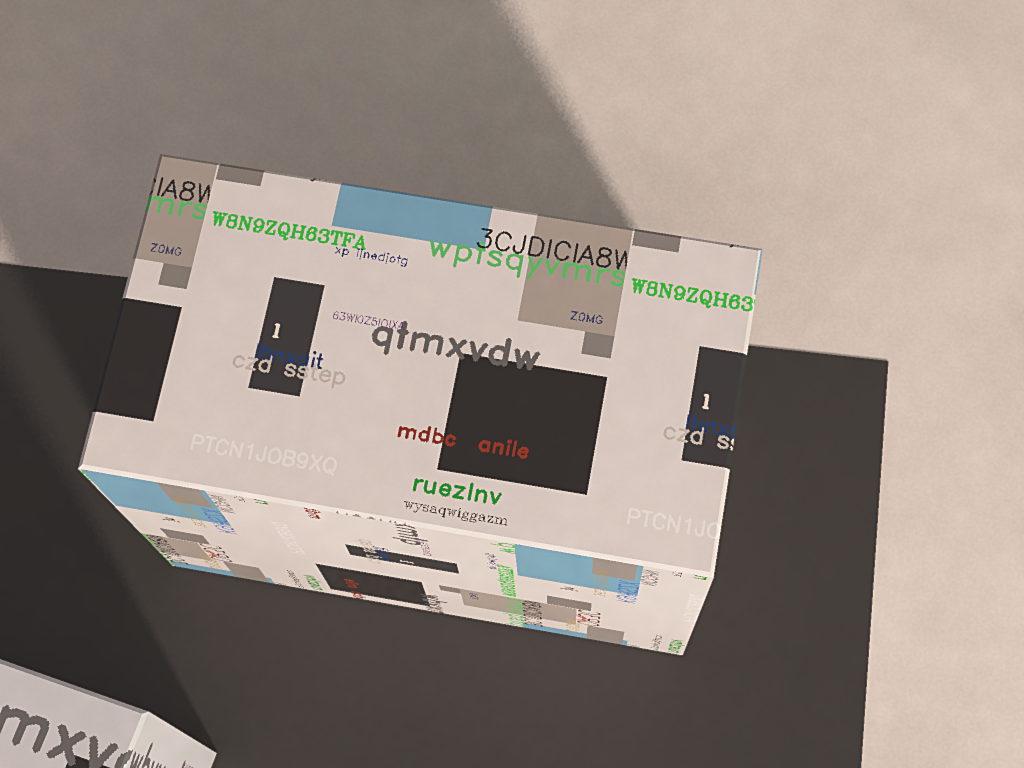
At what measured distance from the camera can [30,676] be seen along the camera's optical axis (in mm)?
344

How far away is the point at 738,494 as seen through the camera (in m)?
0.429

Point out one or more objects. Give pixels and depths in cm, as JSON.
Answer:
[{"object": "box", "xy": [426, 401], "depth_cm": 34.4}]

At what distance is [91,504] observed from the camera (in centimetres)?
43.2

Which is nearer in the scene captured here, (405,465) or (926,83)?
(405,465)

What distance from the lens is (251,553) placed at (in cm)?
39.4

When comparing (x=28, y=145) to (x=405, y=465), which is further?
(x=28, y=145)

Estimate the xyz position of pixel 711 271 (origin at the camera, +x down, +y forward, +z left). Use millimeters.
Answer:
(-22, 351, -38)

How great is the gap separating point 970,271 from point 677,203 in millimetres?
73

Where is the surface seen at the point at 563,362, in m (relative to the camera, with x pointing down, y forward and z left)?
(-0.004, 0.346, -0.010)

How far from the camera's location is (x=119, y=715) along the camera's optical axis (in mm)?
342

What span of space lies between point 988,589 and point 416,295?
16.0cm

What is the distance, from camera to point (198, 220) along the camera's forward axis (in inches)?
14.04

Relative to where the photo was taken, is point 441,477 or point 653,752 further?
point 653,752

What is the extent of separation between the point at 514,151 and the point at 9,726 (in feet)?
0.636

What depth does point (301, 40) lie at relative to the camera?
18.46 inches

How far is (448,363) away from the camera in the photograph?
13.64 inches

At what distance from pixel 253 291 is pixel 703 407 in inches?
3.51
